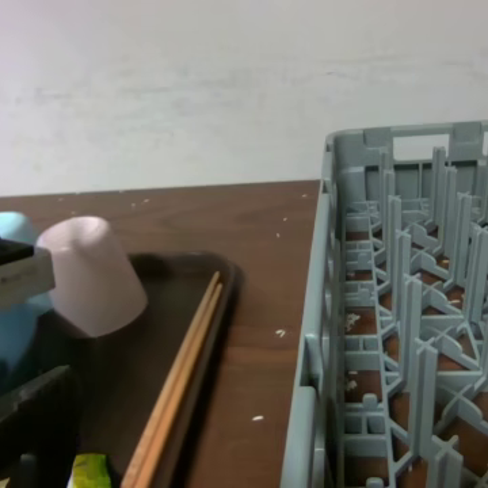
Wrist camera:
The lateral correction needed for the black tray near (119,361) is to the left.
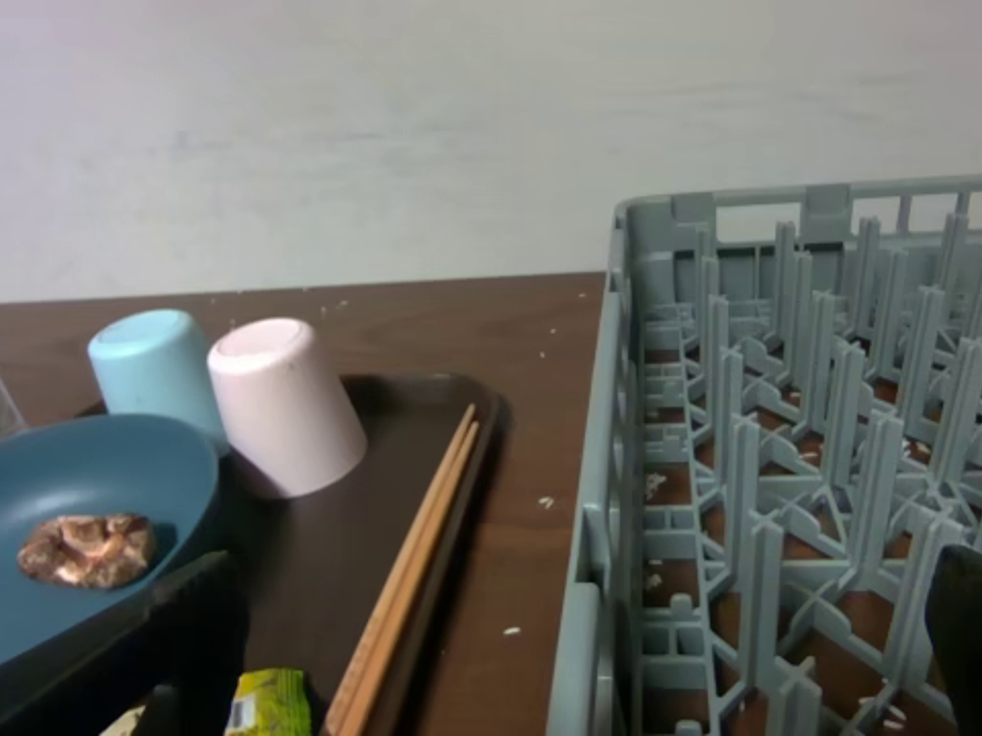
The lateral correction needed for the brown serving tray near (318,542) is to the left.
